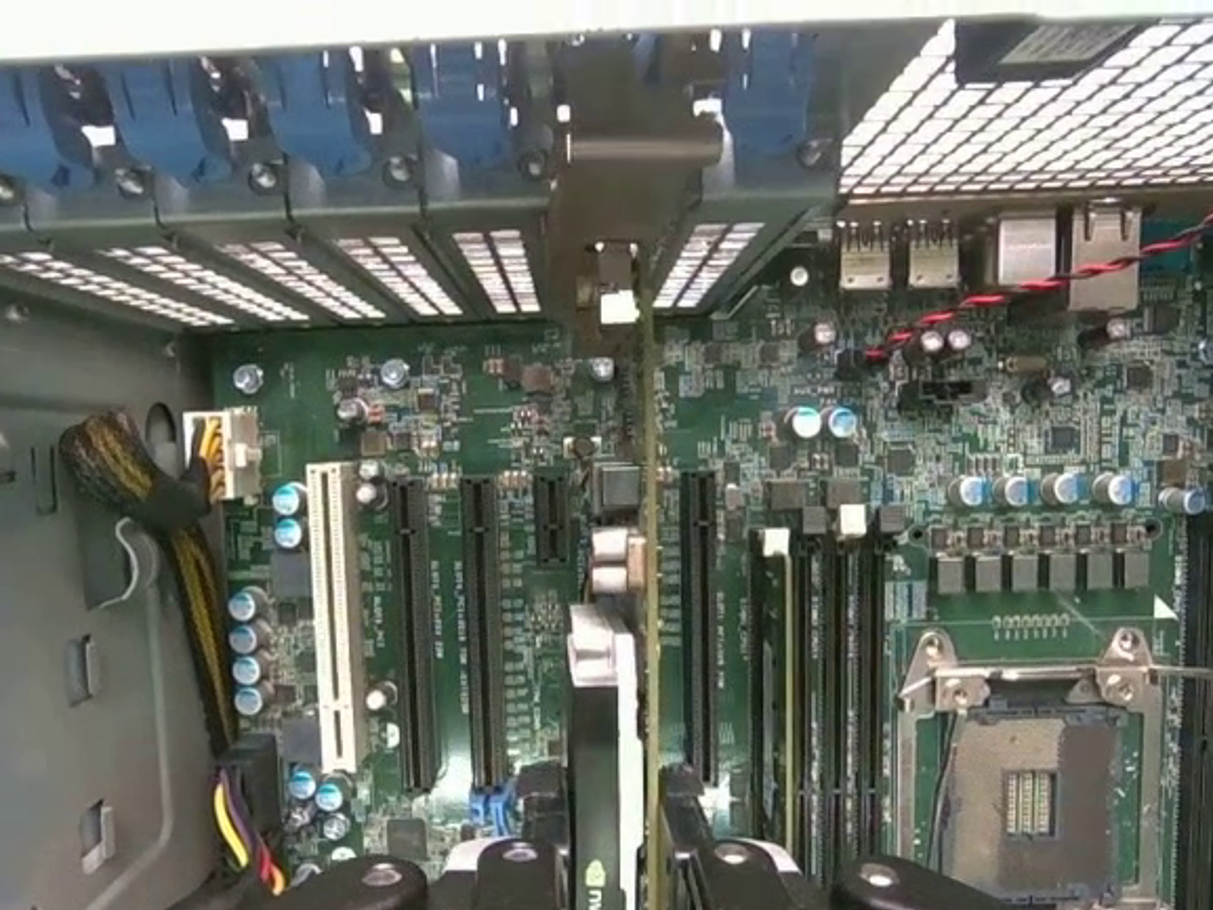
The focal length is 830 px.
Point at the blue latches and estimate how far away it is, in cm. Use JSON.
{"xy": [316, 116], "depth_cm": 10.9}
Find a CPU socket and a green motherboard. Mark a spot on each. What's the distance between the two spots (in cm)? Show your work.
CPU socket: at (1031, 778), depth ≈ 23.9 cm
Green motherboard: at (463, 421), depth ≈ 23.5 cm
Gap in the image plane ≈ 19.4 cm
Depth gap = 23.9 - 23.5 = 0.4 cm
Total distance = √(gap in the image plane² + depth gap²) = √(19.4² + 0.4²) = 19.4 cm
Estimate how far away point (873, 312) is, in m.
0.227
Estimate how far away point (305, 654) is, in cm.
24.1
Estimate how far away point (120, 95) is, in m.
0.109
